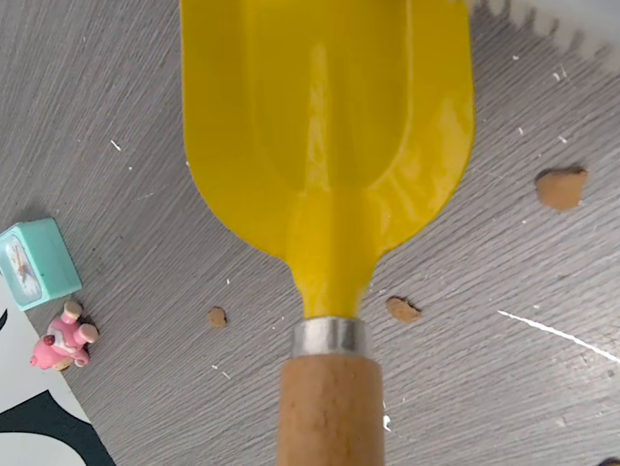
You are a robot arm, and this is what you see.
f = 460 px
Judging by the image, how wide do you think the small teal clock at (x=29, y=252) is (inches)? around 2.2 in
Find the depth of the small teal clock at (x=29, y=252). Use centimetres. around 35.2 cm
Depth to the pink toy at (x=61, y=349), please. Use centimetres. around 38.4 cm
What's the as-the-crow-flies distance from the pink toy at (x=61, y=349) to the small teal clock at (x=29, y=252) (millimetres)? around 80 mm
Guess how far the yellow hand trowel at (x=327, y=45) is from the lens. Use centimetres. around 9.3 cm
